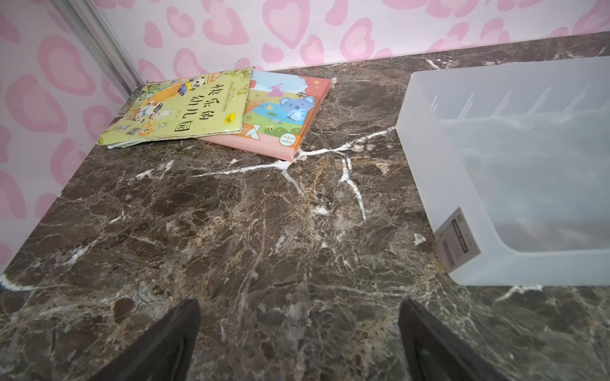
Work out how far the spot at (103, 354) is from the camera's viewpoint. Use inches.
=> About 5.7in from the camera.
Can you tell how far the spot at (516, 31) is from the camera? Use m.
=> 0.339m, roughly.
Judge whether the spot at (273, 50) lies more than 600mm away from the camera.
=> No.
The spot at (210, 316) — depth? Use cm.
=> About 15.2cm from the camera.
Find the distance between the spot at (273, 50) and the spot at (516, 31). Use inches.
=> roughly 15.4in
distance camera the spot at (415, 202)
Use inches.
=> About 7.4in from the camera.
